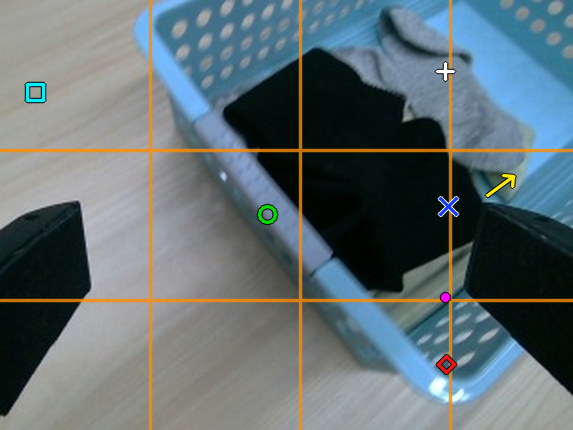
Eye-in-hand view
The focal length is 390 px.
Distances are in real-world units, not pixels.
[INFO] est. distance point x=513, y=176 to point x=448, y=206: 0.072 metres.
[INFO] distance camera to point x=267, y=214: 0.152 metres.
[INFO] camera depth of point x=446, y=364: 0.164 metres.
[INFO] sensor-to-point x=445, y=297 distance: 0.225 metres.
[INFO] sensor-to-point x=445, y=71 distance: 0.284 metres.
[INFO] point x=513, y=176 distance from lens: 0.259 metres.
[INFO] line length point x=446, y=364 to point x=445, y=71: 0.207 metres.
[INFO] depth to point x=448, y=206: 0.217 metres.
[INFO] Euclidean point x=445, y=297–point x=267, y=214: 0.129 metres.
